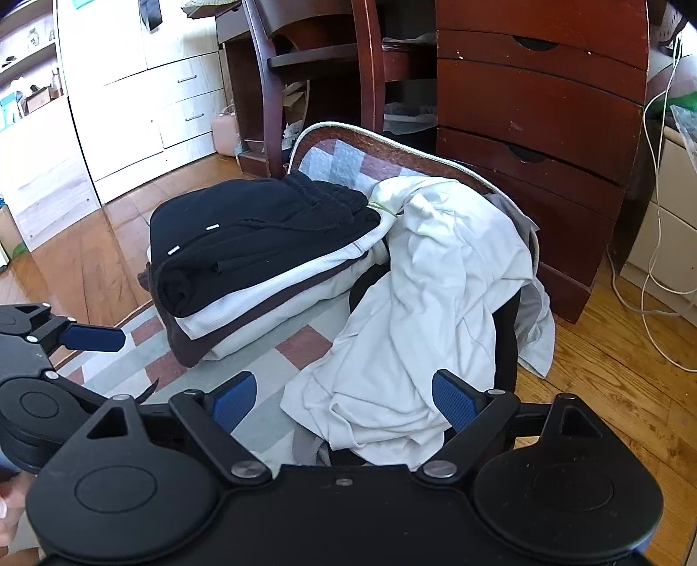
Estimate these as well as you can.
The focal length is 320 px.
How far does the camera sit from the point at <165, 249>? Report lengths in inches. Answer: 16.5 in
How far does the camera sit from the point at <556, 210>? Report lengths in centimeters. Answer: 41.9 cm
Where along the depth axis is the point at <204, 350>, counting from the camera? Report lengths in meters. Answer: 0.440 m
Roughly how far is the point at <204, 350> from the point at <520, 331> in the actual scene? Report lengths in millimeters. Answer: 456 mm
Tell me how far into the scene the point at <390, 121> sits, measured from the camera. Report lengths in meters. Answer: 0.689 m
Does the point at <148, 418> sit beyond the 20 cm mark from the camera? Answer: No
